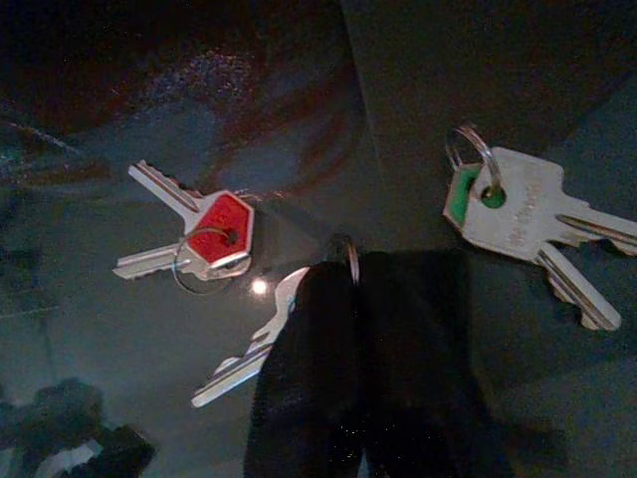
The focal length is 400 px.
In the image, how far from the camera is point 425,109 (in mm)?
122

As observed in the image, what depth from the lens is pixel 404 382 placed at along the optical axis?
0.060m

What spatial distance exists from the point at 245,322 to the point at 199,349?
0.052ft

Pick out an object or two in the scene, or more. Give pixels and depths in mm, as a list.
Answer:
- green tag (461,195): 109 mm

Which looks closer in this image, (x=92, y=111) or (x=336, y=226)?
(x=336, y=226)

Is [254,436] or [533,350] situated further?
[533,350]

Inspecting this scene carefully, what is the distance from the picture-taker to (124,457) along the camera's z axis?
0.381 ft

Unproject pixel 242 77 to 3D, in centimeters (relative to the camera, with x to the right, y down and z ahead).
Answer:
(-2.5, -5.2, 13.4)

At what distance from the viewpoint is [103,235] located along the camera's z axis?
130 mm

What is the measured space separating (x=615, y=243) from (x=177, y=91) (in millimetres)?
138

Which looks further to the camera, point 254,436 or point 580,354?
point 580,354

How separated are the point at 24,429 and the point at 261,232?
0.096 m

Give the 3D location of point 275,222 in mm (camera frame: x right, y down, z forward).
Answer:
(-13, -4, 123)

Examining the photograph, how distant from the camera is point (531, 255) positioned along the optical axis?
0.103 meters

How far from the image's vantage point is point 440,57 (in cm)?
12.4

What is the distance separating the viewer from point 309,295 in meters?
0.081

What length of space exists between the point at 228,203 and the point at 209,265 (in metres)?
0.019

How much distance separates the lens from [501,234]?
0.103 meters
